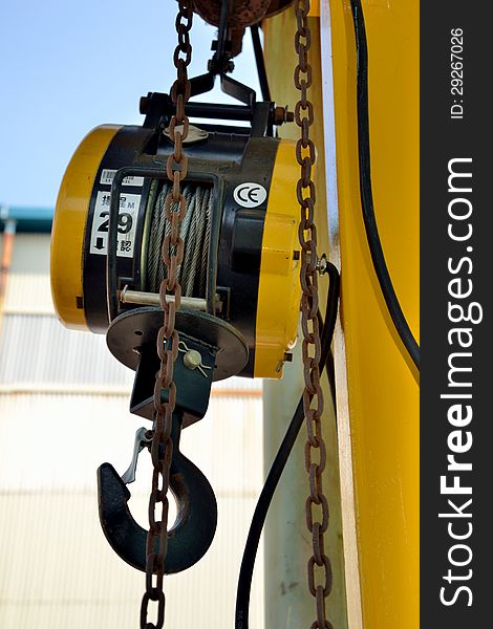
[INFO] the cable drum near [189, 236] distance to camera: 1.42 m
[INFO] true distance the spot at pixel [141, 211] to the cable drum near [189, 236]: 0.07 m
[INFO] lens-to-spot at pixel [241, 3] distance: 1.77 m
